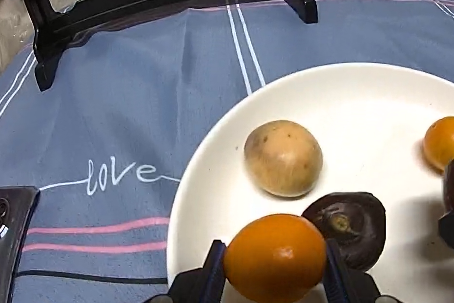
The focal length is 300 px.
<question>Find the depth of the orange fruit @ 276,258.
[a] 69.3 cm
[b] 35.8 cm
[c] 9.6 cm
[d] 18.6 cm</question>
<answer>c</answer>
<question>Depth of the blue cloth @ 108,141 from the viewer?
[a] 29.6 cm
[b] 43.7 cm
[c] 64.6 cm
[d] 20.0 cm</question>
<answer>d</answer>
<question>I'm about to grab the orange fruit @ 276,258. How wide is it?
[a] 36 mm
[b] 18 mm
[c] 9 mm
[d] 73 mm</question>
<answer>a</answer>
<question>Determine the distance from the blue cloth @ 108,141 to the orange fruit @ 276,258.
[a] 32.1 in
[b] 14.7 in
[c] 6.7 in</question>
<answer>c</answer>
